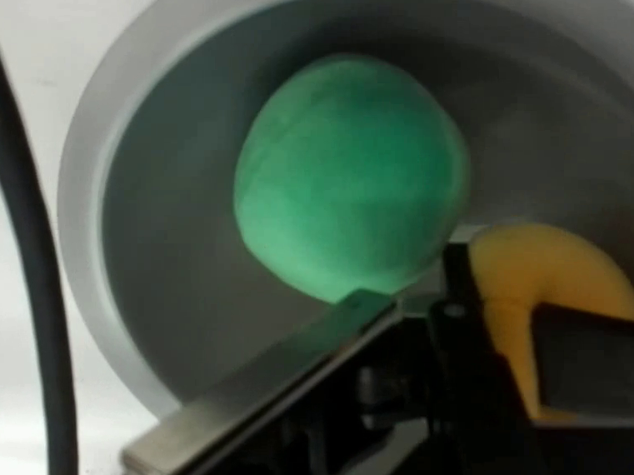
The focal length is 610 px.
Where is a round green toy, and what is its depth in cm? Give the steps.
Position in the image: (353, 166)
Opposite edges: (272, 271), (426, 92)
Size in the image = sqrt((426 - 272)^2 + (271 - 92)^2) = 236 px
Physical size ≈ 5.1 cm
Distance = focal length * physical size / size in the image = 610 * 5.1 / 236 = 13.2 cm
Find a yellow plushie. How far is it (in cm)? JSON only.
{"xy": [538, 266], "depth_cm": 13.0}
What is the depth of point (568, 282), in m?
0.129
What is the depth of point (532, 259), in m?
0.131
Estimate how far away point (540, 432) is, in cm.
9.2
